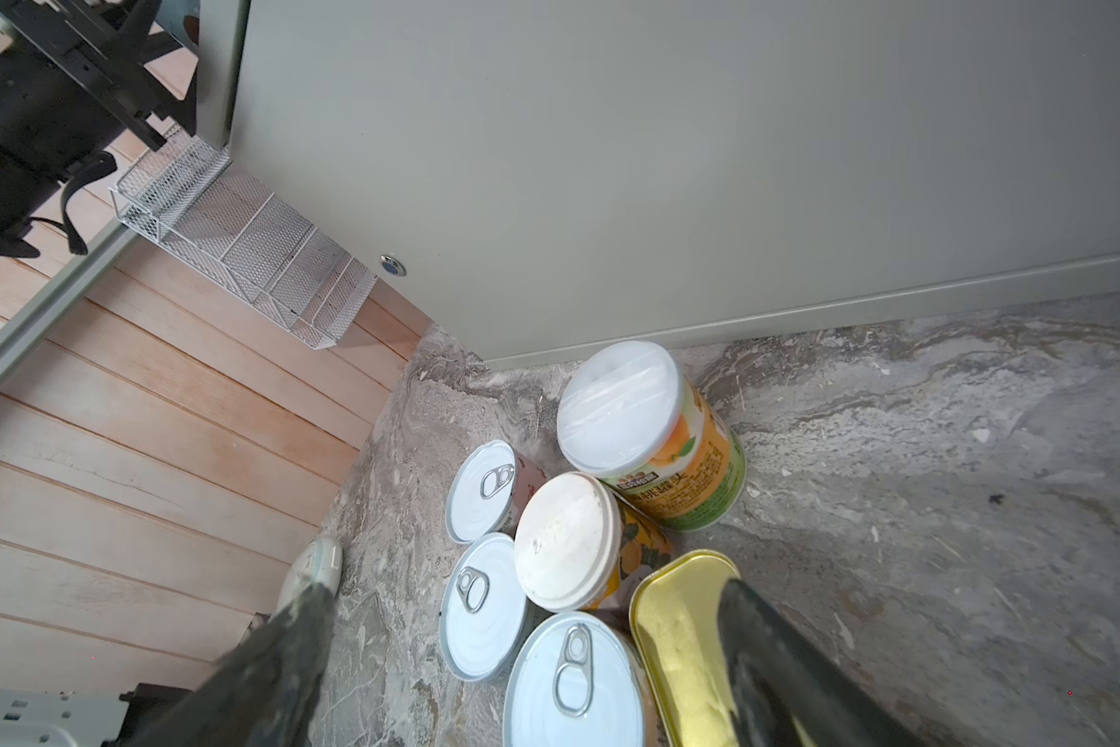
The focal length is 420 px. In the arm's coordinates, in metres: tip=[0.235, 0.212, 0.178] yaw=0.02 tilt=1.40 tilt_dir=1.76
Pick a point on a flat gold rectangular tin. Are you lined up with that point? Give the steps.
Flat gold rectangular tin: at (676, 633)
Where the gripper would land, going straight down: (793, 730)
Error right in the picture ≈ -0.018 m
Error up in the picture ≈ 0.026 m
Picture right, in the arm's axes = (cos(yaw), sin(yaw)) = (cos(0.02), sin(0.02)) = (1.000, 0.020)
Picture up, in the arm's axes = (-sin(yaw), cos(yaw)) = (-0.020, 1.000)
Move = error right × picture right + error up × picture up = -0.018 × (1.000, 0.020) + 0.026 × (-0.020, 1.000) = (-0.019, 0.026) m
Goal = tip + move = (0.235, 0.212) + (-0.019, 0.026) = (0.216, 0.238) m
Distance to move = √((-0.019)² + 0.026²) = 0.032 m
Lined up (within 0.02 m)? 0.032 ≥ 0.02, so no
